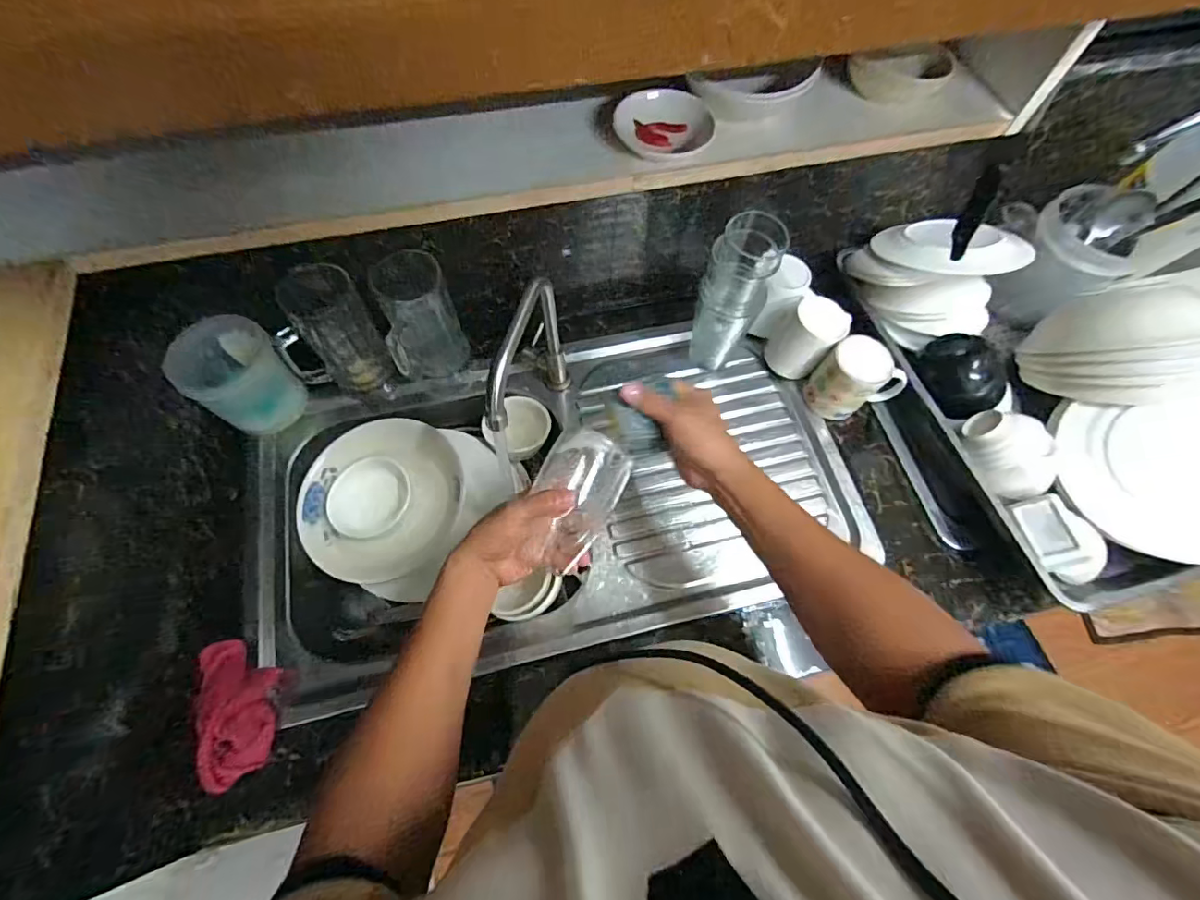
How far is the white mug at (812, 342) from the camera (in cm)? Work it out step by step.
Edges: (770, 370), (837, 303)
Real size ≈ 13.9 cm
Apparent size = √((837 − 770)² + (370 − 303)²) = 95 px
Focal length ≈ 510 px
Distance from the camera = focal length × real size ÷ apparent size = 510 × 13.9 ÷ 95 = 74.6 cm
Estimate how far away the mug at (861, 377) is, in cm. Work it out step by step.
Edges: (809, 407), (889, 351)
Real size ≈ 13.7 cm
Apparent size = √((889 − 809)² + (407 − 351)²) = 98 px
Distance from the camera = focal length × real size ÷ apparent size = 510 × 13.7 ÷ 98 = 71.3 cm
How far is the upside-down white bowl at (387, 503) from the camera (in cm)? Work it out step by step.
Edges: (378, 419), (378, 583)
Real size ≈ 22.1 cm
Apparent size = 583 − 419 = 164 px
Distance from the camera = focal length × real size ÷ apparent size = 510 × 22.1 ÷ 164 = 68.7 cm
